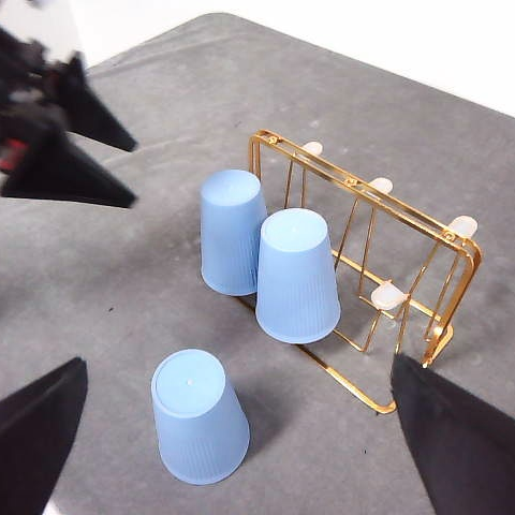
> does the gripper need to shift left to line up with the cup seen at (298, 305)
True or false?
false
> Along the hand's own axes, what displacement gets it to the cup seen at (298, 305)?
right: 2.0 inches, down: 4.7 inches and forward: 10.7 inches
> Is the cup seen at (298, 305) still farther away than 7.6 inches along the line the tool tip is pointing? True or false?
true
